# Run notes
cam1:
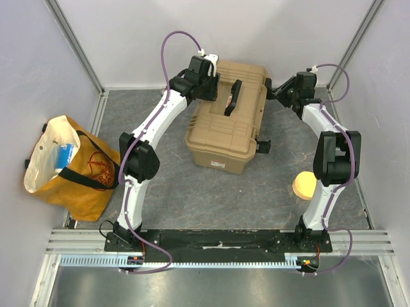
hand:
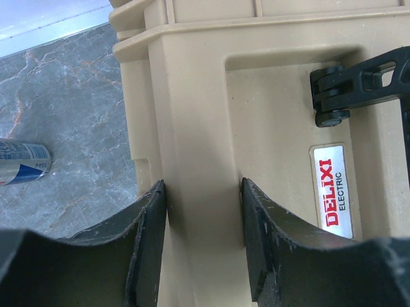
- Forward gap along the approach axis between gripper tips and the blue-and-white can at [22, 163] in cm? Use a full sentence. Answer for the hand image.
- The approach depth from the fingertips to the blue-and-white can at [22, 163] is about 8.8 centimeters.
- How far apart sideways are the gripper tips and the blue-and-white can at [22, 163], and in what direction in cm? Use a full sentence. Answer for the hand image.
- The off-center distance of the blue-and-white can at [22, 163] from the gripper centerline is 20.2 centimeters left.
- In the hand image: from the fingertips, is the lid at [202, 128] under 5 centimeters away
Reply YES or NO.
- YES
